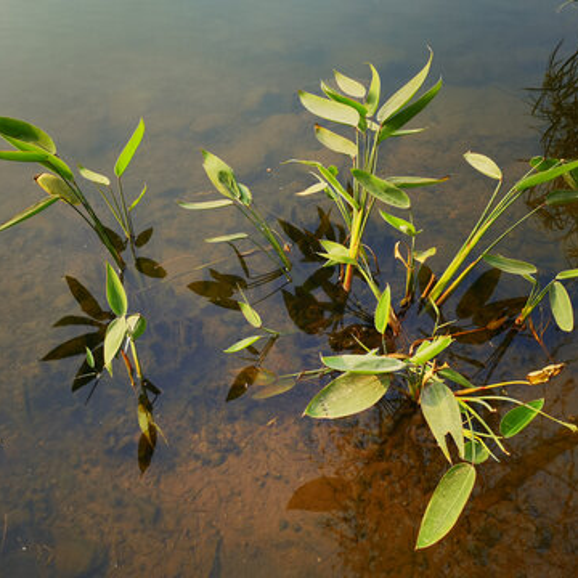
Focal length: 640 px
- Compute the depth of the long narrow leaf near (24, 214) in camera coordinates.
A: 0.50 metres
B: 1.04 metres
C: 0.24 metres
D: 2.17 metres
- B
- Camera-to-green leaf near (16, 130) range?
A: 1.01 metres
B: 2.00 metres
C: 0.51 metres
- A
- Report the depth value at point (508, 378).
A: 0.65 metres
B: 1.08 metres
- B
